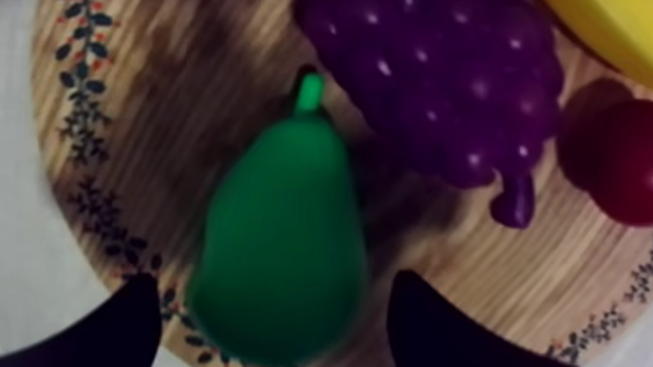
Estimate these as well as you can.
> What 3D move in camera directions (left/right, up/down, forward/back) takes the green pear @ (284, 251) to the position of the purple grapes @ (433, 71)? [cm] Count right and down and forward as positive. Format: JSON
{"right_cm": 3.7, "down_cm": -4.6, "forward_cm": -1.7}
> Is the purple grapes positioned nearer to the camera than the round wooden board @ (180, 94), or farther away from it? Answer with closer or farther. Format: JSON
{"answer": "closer"}
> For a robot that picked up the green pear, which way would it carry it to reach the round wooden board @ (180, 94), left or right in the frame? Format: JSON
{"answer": "left"}
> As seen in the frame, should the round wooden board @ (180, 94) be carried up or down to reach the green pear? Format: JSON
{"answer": "down"}
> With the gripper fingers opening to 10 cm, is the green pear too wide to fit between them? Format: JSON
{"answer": false}
